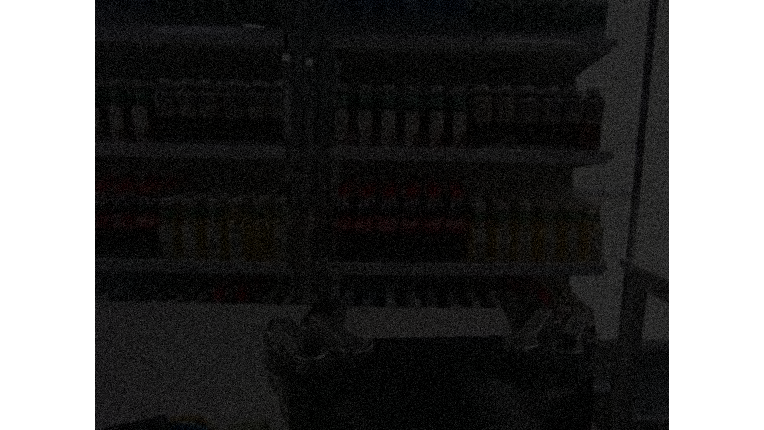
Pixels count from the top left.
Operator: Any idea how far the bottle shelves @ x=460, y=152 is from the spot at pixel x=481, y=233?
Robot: 25.7 centimetres
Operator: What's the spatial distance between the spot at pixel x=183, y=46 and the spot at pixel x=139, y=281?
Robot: 83.4 centimetres
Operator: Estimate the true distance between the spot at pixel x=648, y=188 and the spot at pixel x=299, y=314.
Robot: 163.1 centimetres
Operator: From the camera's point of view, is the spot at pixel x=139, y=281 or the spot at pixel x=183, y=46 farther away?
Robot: the spot at pixel x=139, y=281
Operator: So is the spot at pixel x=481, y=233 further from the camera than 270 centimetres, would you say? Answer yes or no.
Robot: no
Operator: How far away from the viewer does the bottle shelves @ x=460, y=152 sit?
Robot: 116.0 centimetres
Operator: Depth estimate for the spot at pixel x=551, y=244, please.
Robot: 117.0 centimetres
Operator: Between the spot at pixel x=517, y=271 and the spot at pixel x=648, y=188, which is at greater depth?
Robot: the spot at pixel x=648, y=188
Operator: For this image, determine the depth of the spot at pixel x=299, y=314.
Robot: 66.5 centimetres
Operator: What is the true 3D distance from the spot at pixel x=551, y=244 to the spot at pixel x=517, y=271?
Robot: 13.7 centimetres
